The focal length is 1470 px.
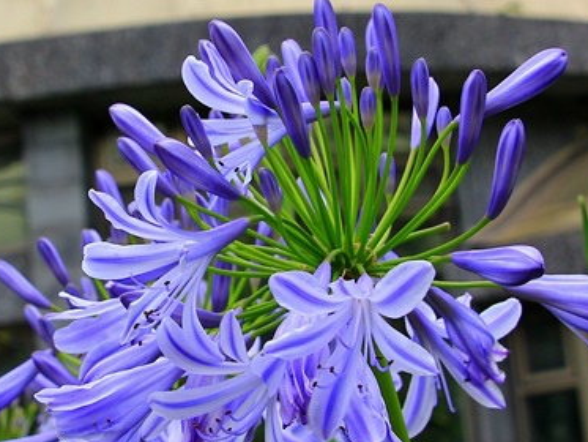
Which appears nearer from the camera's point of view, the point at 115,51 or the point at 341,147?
the point at 341,147

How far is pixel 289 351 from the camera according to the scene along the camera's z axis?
1246 millimetres

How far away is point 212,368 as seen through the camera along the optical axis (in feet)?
4.25

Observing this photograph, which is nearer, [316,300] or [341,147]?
[316,300]

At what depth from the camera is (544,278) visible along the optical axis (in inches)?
54.9

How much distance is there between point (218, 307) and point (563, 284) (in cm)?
47

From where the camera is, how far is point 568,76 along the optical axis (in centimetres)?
1407

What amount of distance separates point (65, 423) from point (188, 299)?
0.56 ft

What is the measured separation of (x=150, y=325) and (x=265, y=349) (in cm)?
21

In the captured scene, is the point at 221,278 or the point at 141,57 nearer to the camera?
the point at 221,278

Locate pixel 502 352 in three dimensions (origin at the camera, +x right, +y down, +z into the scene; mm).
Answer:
(201, 127, 1437)

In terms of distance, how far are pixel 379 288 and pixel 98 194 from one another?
16.3 inches

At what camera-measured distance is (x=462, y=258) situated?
1.38 meters

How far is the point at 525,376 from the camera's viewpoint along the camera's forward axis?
14.3 m

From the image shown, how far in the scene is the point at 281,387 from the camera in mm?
1327

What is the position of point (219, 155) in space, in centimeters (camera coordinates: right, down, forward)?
(-9, -8, 175)

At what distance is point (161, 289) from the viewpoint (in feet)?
4.63

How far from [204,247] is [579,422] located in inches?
514

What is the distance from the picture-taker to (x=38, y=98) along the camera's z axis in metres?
13.3

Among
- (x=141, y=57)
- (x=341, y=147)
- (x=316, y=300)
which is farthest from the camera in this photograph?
(x=141, y=57)

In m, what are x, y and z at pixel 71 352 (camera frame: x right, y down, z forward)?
(-0.22, 0.13, 1.45)

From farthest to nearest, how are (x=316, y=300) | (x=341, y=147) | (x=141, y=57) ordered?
(x=141, y=57), (x=341, y=147), (x=316, y=300)

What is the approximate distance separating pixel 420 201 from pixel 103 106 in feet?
10.9
